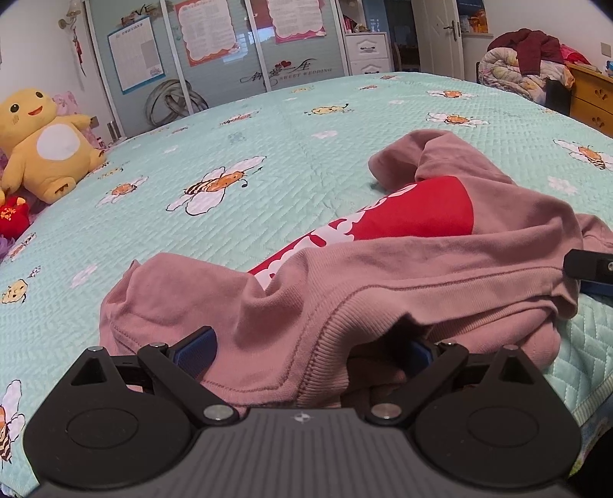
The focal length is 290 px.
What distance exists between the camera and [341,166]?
390 millimetres

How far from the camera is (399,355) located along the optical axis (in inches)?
4.67

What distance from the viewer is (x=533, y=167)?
30.7 cm

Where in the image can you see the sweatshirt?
(383,284)

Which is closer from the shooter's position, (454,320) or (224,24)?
(454,320)

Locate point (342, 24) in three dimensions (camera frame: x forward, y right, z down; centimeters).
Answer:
(173.8, 34.0, -194.1)

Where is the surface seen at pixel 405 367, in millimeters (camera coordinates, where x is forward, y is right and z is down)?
(115, 46, 48)

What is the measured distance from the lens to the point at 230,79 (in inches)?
76.83

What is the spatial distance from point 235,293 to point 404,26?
15.034ft

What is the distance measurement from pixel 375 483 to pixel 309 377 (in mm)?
67

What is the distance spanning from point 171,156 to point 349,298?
73.8 cm

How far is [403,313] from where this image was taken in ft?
0.360

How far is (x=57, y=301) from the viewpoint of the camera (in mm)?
283

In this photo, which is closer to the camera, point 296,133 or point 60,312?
point 60,312

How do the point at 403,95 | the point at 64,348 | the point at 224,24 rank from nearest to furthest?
the point at 64,348
the point at 403,95
the point at 224,24

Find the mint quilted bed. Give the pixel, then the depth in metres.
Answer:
(249, 130), 0.679 metres

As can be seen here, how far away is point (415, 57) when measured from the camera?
3.239m

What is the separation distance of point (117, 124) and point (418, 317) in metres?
2.451

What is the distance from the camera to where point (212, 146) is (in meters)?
0.643
